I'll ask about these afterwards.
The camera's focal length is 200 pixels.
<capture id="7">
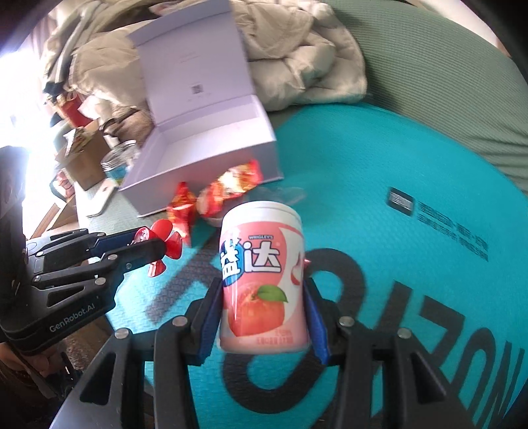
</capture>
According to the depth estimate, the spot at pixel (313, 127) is 0.334 m from the camera.
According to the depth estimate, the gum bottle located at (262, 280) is 0.094 m from the camera.
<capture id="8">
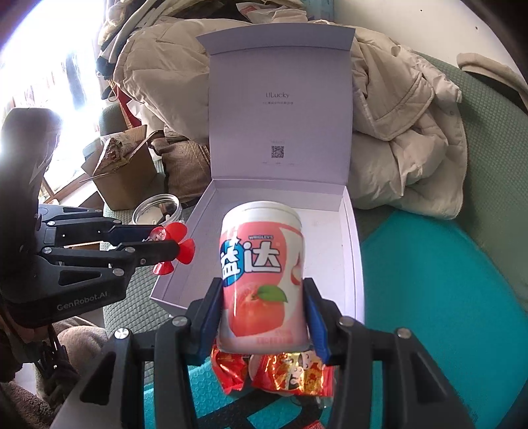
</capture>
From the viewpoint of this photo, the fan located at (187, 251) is 0.166 m away.
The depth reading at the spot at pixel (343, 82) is 0.222 m.
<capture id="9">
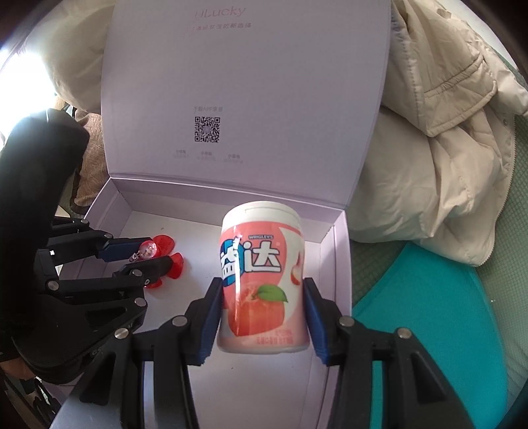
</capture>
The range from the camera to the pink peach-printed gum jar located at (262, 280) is 0.093 m.
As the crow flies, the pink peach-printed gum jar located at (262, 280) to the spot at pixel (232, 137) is 0.093 m.
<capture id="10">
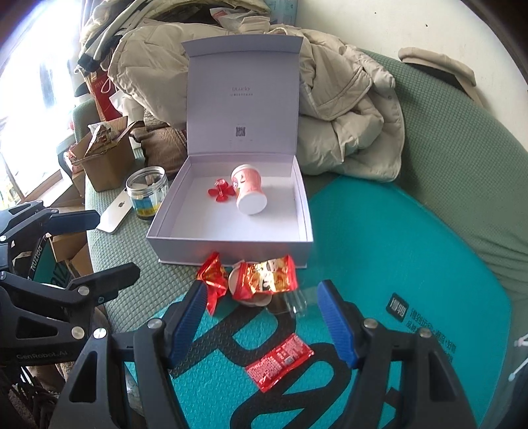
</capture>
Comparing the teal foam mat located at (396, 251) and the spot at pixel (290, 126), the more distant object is the spot at pixel (290, 126).
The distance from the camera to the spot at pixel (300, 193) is 0.334 m.
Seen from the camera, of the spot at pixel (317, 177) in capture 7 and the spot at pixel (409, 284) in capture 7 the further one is the spot at pixel (317, 177) in capture 7.
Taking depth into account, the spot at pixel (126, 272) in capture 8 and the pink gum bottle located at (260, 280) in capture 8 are 0.083 m apart.
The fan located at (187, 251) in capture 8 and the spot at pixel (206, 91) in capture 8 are 0.262 m apart.
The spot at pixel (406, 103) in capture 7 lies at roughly 0.337 m from the camera.
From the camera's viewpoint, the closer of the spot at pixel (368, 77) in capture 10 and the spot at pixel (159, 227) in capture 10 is the spot at pixel (159, 227) in capture 10.
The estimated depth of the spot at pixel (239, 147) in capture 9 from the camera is 0.128 m.
